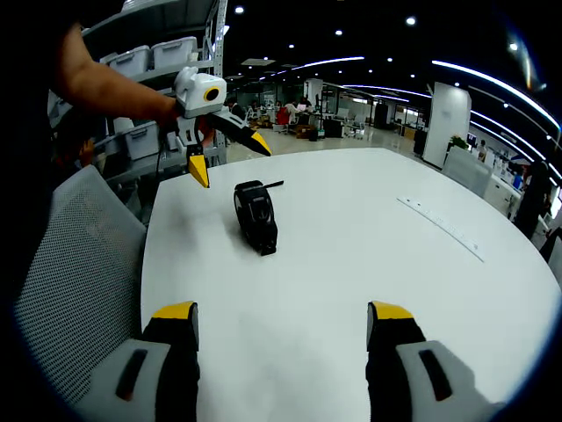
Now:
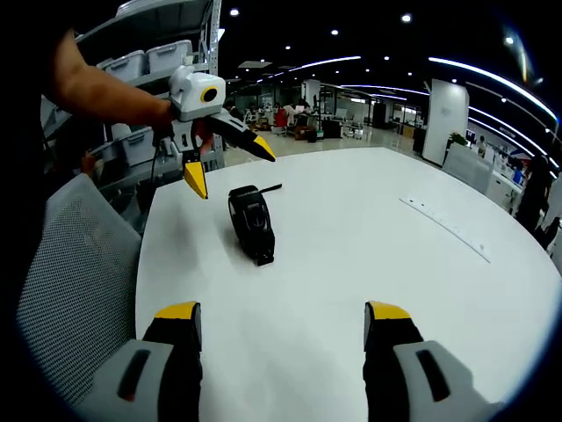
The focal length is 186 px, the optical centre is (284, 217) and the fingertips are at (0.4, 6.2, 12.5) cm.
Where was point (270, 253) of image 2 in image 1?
[273, 244]
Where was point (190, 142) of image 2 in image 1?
[193, 137]
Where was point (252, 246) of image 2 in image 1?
[256, 237]
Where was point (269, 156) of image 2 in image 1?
[267, 153]
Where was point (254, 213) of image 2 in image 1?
[259, 206]
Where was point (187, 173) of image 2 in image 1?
[191, 165]
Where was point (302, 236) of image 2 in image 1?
[303, 230]
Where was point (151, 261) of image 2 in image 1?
[156, 252]
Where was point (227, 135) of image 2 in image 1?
[228, 132]
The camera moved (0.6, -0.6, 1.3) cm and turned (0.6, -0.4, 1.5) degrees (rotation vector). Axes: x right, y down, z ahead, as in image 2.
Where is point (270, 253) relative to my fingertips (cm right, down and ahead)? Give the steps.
In image 1: (273, 244)
Lens distortion: small
Without the rotation = (273, 244) rotated by (-0.6, 0.4, -1.5) degrees = (275, 246)
Shift in y = 246 - 253 = -7 px, too small to triangulate
Depth ≈ 25.2 cm
Right of the camera ≈ -2.0 cm
Down from the camera ≈ 5.0 cm
Offset = (right, down, depth) - fingertips = (-2.0, 5.0, 25.2) - (0.4, 6.2, 12.5) = (-2.4, -1.2, 12.7) cm
If I closed now, would that point be between the fingertips? no
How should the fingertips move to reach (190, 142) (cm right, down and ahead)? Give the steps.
In image 1: (193, 137)
Lens distortion: too large to triangulate
Depth ≈ 22.8 cm
Right of the camera ≈ -13.6 cm
Down from the camera ≈ -10.8 cm
Offset = (right, down, depth) - fingertips = (-13.6, -10.8, 22.8) - (0.4, 6.2, 12.5) = (-14.0, -17.0, 10.3) cm
If I closed now, would that point be between the fingertips? no
